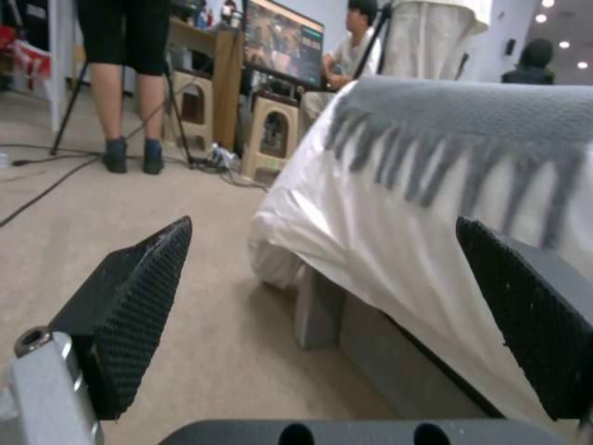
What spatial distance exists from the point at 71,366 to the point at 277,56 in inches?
87.02

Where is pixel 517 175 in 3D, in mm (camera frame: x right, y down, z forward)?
(221, -36, 302)

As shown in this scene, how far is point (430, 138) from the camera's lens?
0.375m

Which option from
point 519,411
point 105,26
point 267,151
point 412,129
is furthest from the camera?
point 267,151

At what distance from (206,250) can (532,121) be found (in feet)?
3.197

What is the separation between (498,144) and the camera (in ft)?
1.057

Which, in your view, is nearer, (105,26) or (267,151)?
(105,26)

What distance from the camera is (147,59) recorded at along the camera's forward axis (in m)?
1.437

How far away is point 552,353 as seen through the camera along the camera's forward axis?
0.076m

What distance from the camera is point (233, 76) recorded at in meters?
2.362

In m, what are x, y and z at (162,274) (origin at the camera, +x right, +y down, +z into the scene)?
(-0.044, 0.013, 0.096)

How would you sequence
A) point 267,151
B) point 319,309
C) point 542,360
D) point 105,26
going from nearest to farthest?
point 542,360, point 319,309, point 105,26, point 267,151

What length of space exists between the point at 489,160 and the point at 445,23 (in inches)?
37.22

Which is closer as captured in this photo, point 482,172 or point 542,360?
point 542,360

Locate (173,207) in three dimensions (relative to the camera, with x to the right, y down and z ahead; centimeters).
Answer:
(-55.2, -4.8, 131.7)

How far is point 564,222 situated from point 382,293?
7.66 inches

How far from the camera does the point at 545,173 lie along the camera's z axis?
287 millimetres

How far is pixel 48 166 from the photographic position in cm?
132.4

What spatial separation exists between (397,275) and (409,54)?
96.3cm

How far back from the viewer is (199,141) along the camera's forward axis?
2.448 metres

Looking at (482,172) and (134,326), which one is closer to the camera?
(134,326)

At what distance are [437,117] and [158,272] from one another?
37.6 cm

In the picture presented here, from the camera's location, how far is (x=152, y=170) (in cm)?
159.6
